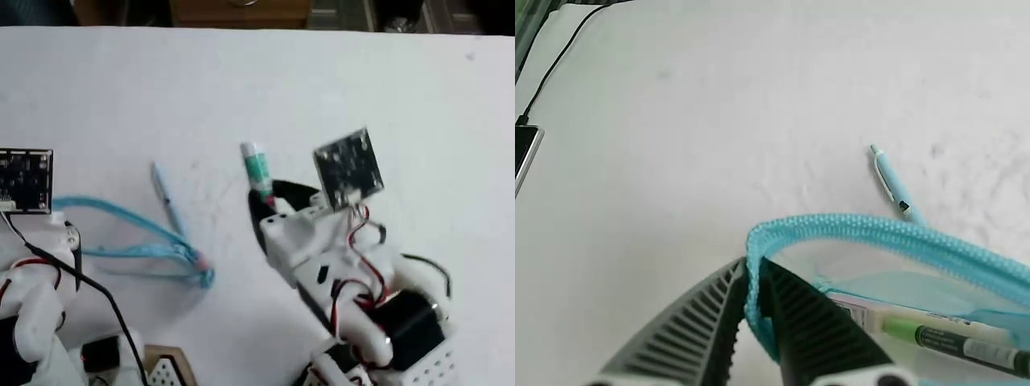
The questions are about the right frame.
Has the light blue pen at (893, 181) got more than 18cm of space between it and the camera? Yes.
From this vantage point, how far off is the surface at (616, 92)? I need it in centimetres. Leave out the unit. 33.2
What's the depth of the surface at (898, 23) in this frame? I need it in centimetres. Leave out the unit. 30.2
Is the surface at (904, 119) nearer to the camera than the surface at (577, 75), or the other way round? surface at (904, 119)
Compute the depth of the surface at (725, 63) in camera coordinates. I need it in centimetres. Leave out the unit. 32.0
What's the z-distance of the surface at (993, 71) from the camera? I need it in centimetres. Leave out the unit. 28.3
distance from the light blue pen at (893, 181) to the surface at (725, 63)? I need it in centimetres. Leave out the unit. 17.3
